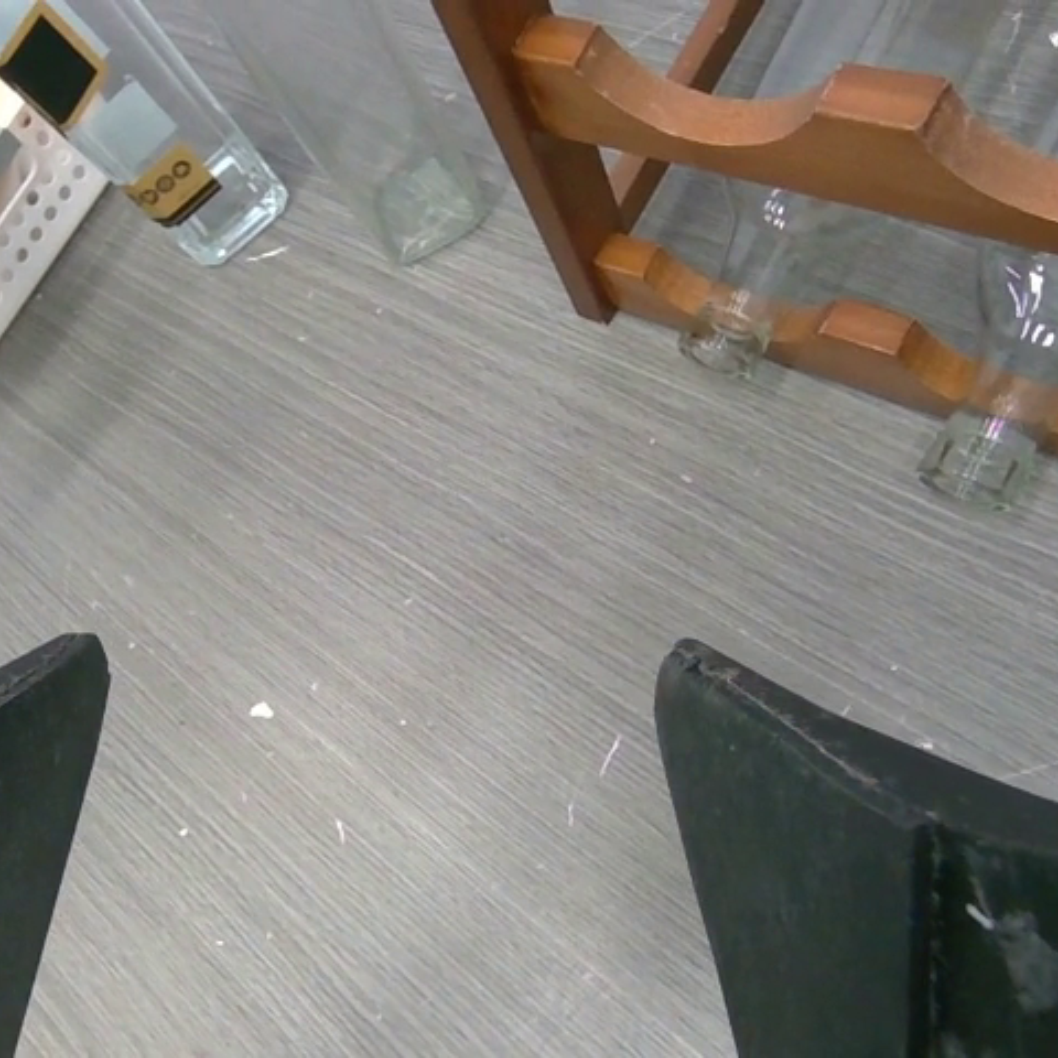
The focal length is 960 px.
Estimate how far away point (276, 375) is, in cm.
47.6
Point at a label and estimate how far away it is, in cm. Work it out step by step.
Pixel: (179, 186)
Endpoints: (145, 215), (204, 161)
Size in the image = √((204 - 145)² + (215 - 161)²) = 80 px
Physical size ≈ 3.9 cm
Depth = focal length × physical size / size in the image = 960 × 3.9 / 80 = 46.8 cm
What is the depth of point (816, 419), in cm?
36.1
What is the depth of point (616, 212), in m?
0.363
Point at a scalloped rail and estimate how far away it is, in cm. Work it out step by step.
Pixel: (880, 144)
Endpoints: (919, 219), (942, 80)
Size in the image = √((942 - 919)² + (219 - 80)²) = 141 px
Physical size ≈ 3.4 cm
Depth = focal length × physical size / size in the image = 960 × 3.4 / 141 = 23.1 cm
